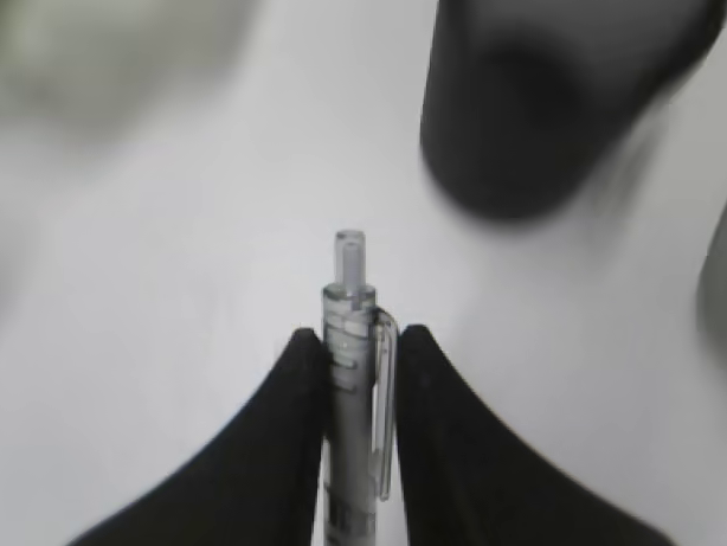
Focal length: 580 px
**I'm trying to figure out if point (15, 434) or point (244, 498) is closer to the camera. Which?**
Point (244, 498)

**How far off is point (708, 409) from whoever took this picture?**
0.284 meters

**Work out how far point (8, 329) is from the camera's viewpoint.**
0.302 meters

